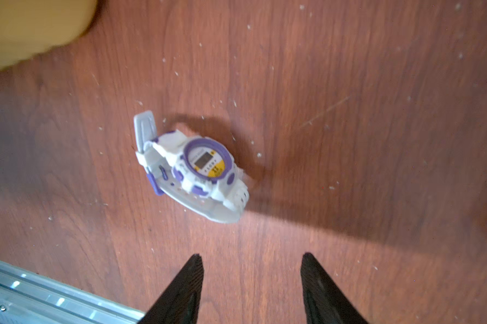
In a straight line, how far is the watch from the fingertips? No need to be exact.
roughly 6 cm
